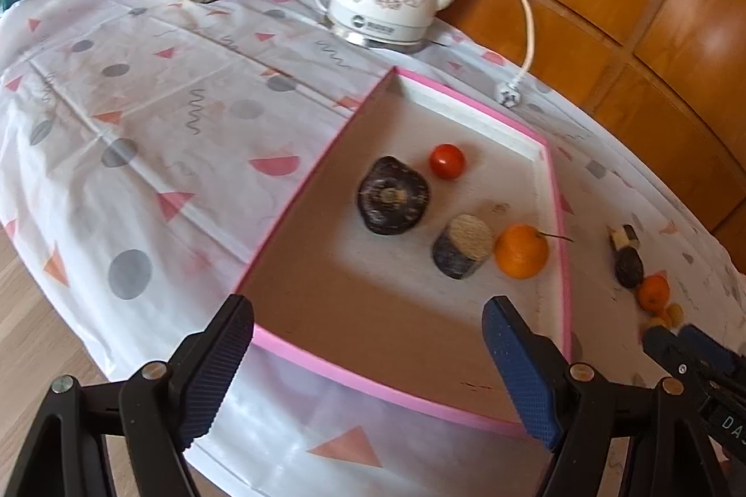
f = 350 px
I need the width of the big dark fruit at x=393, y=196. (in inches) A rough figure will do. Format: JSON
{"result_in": 2}
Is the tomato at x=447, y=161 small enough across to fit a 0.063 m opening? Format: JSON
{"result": true}
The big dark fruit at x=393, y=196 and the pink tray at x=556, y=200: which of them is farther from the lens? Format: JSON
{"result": "pink tray"}
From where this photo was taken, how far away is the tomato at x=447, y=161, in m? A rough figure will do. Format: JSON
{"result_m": 0.27}
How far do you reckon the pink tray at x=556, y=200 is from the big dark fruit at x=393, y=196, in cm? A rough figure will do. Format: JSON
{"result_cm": 16}
